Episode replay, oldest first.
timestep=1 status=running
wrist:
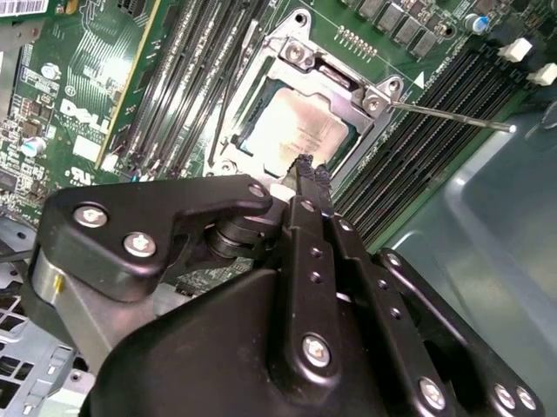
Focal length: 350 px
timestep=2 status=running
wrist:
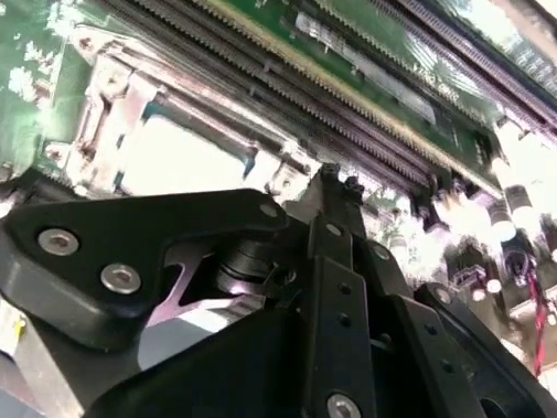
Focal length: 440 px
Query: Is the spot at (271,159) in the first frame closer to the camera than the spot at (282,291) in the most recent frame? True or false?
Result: false
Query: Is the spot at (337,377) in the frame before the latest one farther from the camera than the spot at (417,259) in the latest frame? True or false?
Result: false
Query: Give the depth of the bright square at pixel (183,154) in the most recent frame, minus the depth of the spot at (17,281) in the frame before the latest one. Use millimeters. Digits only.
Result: -90
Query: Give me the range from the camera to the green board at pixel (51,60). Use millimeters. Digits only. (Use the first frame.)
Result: 166
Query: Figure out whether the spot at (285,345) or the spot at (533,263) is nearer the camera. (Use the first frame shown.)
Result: spot at (285,345)
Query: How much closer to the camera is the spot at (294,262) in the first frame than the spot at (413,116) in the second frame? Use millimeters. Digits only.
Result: 34
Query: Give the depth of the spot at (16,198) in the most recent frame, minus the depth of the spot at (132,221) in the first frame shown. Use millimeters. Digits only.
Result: 108
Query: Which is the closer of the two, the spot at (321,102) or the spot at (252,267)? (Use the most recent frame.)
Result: spot at (252,267)
